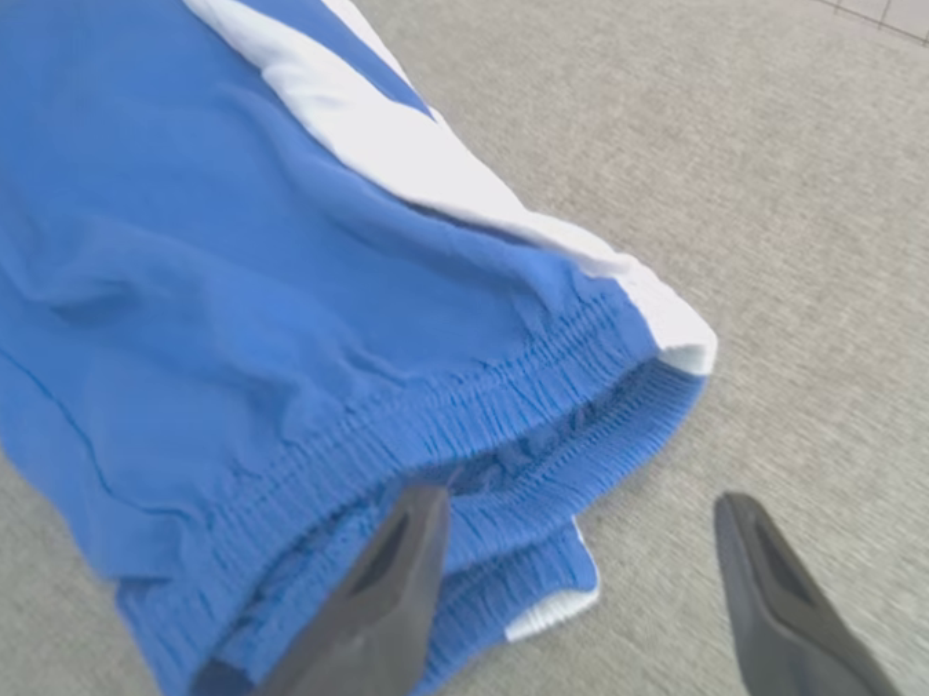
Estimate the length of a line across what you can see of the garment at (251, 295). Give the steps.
Real size ≈ 13.7 cm
Opposite edges: (7, 455), (470, 153)
Size in the image = √((470 - 7)² + (455 - 153)²) = 553 px
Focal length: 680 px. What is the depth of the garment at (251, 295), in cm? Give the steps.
Depth = focal length · real size / size in the image = 680 · 13.7 / 553 = 16.8 cm
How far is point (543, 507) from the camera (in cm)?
14.6
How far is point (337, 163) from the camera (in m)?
0.18
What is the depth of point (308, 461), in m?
0.13
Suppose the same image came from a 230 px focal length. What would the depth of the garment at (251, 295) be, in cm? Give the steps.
Depth = focal length · real size / size in the image = 230 · 13.7 / 553 = 5.7 cm
